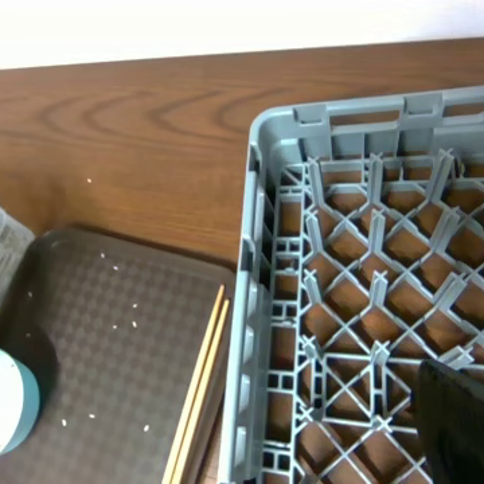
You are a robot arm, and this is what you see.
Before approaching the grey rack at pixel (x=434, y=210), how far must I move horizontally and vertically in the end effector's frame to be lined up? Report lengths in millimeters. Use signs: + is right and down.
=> (232, 76)
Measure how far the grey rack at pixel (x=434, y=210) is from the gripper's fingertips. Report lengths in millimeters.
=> 404
